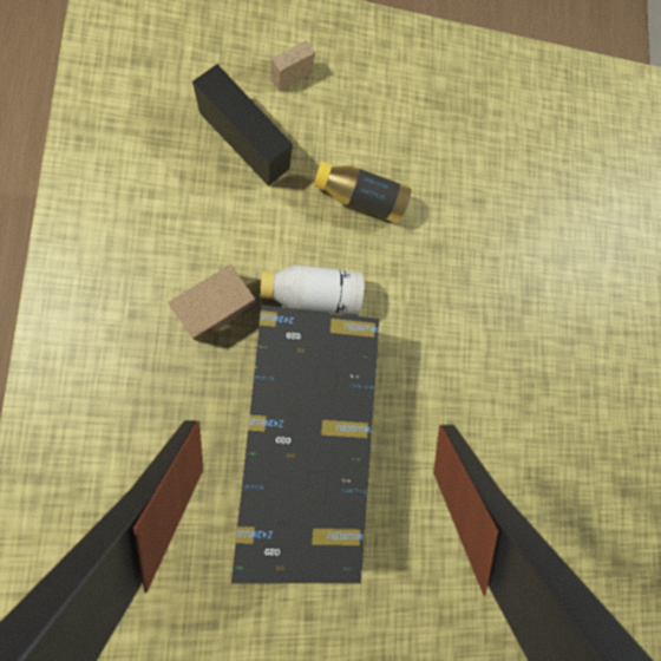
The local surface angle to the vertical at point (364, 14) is 90°.
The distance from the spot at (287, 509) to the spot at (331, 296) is 0.216 m.
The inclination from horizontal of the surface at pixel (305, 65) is 89°.
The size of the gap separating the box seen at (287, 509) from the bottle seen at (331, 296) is 0.008 m.
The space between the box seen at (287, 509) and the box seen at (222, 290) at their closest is 0.015 m.
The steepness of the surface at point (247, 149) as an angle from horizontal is 89°.
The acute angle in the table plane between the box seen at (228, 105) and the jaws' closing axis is 45°.
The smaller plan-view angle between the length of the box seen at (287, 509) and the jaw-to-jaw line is 86°.
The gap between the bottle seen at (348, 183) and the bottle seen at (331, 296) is 0.080 m.
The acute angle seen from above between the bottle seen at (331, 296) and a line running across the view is 4°.
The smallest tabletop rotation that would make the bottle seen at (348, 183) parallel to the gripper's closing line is 15°.
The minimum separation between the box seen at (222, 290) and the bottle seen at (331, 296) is 0.007 m.
